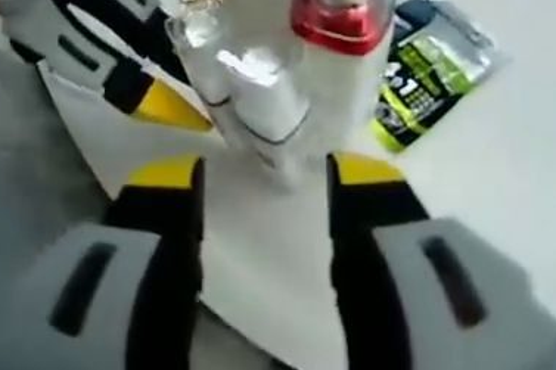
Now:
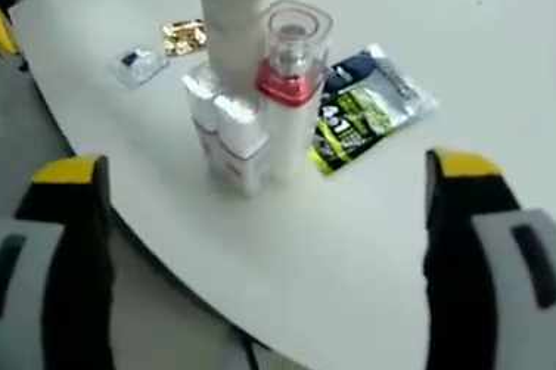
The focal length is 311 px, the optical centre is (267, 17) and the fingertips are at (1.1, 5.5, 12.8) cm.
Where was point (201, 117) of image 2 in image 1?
[202, 83]
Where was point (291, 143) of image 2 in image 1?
[350, 112]
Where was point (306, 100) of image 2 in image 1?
[373, 44]
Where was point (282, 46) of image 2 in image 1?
out of view
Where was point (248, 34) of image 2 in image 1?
out of view
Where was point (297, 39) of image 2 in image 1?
out of view
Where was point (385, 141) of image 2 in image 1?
[463, 101]
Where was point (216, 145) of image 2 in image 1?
[230, 122]
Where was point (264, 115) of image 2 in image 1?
[299, 72]
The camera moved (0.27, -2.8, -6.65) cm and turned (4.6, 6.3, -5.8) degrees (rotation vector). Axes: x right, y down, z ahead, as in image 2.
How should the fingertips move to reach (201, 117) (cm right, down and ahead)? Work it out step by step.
Match in image 1: (202, 83)
Lens distortion: too large to triangulate
Estimated depth: about 19.9 cm
Right of the camera: about -4.5 cm
Down from the camera: about 6.8 cm
From the fingertips = (right, down, depth) - fingertips = (-4.5, 6.8, 19.9) - (1.1, 5.5, 12.8) = (-5.6, 1.3, 7.1) cm
Would the fingertips close on that exact spot? no
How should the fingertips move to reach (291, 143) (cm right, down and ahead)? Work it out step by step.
Match in image 1: (350, 112)
Lens distortion: too large to triangulate
Estimated depth: about 20.6 cm
Right of the camera: about 1.7 cm
Down from the camera: about 9.0 cm
From the fingertips = (right, down, depth) - fingertips = (1.7, 9.0, 20.6) - (1.1, 5.5, 12.8) = (0.6, 3.5, 7.8) cm
Would the fingertips close on that exact spot? no
